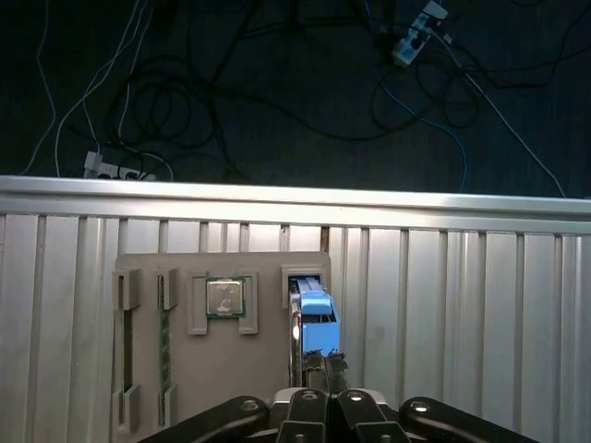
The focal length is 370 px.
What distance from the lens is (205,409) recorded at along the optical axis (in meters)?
0.346

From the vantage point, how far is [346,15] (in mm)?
1195

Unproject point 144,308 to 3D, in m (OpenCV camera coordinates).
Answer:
(-0.144, 0.079, 0.347)

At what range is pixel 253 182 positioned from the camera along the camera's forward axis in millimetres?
1188

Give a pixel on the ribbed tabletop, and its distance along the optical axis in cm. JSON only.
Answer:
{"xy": [462, 305], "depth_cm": 36.5}

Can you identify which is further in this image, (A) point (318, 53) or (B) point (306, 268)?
(A) point (318, 53)

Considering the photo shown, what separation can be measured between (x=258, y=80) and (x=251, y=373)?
1047 mm

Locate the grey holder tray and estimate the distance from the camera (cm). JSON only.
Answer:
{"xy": [268, 267], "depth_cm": 35.3}

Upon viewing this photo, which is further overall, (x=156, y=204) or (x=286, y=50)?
(x=286, y=50)

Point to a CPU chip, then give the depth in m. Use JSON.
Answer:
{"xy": [223, 298], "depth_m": 0.338}

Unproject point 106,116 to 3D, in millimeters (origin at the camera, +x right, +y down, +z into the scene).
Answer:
(-624, -362, 1198)

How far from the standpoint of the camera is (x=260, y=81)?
1.191 m

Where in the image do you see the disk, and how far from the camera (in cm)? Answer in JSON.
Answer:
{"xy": [316, 318], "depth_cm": 20.2}

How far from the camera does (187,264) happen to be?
349 mm

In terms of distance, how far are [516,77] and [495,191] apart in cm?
39.5

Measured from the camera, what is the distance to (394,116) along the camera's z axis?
1200mm

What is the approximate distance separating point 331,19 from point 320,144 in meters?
0.415

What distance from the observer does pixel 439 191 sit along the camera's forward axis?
3.933ft

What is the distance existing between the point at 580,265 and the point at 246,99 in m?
1.043

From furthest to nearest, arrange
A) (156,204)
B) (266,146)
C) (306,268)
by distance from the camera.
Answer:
(266,146) → (156,204) → (306,268)

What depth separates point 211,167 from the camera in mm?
1189
